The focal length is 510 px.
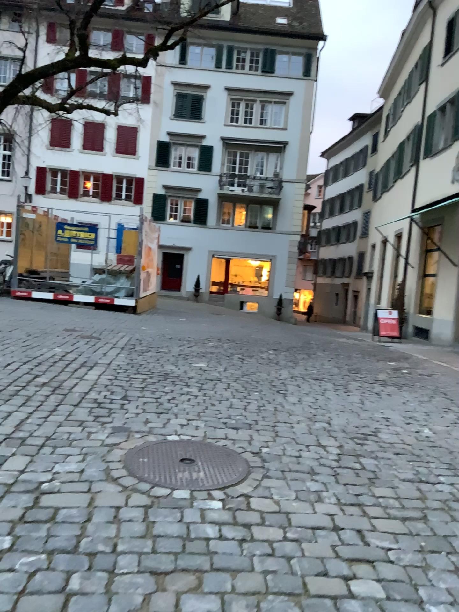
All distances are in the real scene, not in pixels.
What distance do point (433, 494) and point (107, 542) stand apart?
1920mm

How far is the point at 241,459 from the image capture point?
10.6ft

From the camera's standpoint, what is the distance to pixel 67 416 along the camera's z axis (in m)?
3.82

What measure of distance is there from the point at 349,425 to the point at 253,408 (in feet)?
2.75

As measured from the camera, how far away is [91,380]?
4.89m

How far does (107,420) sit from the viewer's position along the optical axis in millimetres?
3793

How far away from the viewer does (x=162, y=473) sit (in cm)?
291

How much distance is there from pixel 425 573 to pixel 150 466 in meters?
1.55

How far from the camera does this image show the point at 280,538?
2.35 meters

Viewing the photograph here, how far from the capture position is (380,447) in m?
3.77

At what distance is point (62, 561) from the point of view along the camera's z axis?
2.05 m

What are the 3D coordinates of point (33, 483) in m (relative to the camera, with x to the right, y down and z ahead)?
(-1.04, 0.98, 2.71)

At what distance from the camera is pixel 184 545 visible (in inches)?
87.4

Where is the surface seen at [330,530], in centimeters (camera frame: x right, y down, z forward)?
(49, 112, 246)

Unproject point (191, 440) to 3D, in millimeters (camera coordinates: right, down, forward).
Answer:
(-260, 979, 3527)
